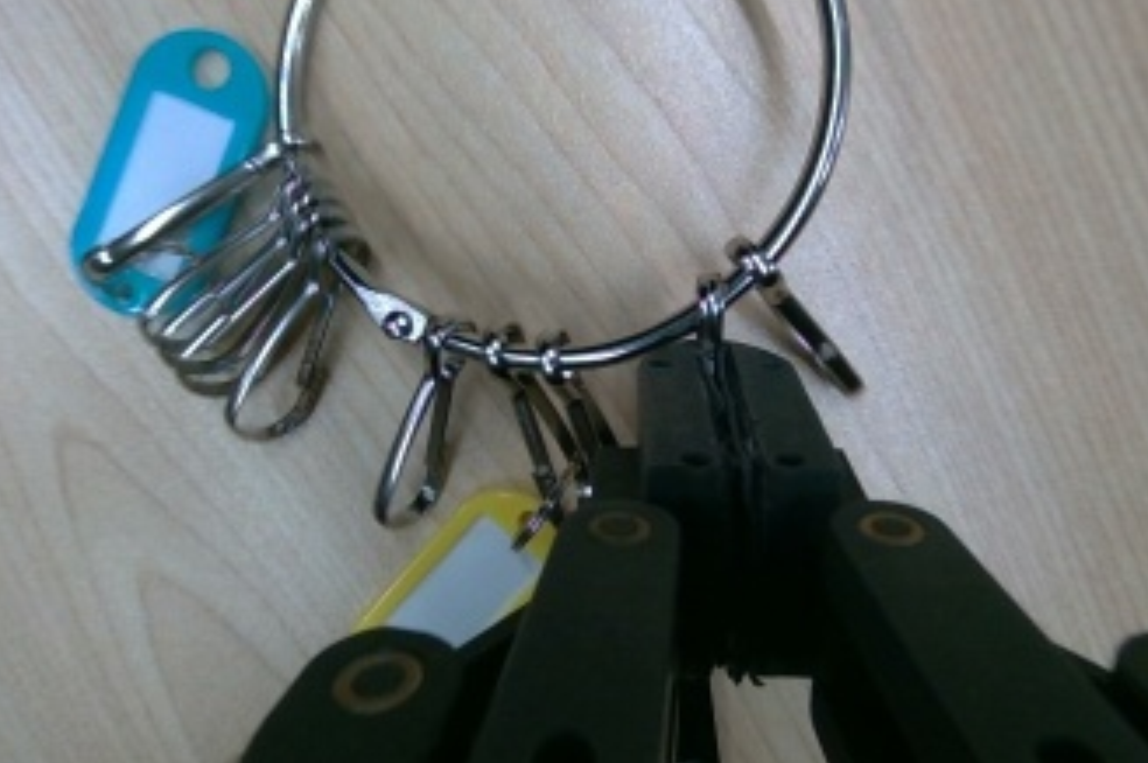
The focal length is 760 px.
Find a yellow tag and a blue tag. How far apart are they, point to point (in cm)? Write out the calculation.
Yellow tag: at (467, 582), depth: about 13.1 cm
Blue tag: at (194, 113), depth: about 12.1 cm
Difference across the image: about 8.8 cm
Depth difference = 13.1 - 12.1 = 1.0 cm
Total distance = sqrt(difference across the image^2 + depth difference^2) = sqrt(8.8^2 + 1.0^2) = 8.9 cm
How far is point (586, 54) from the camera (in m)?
0.124
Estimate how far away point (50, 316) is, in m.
0.126
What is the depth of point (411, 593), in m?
0.131
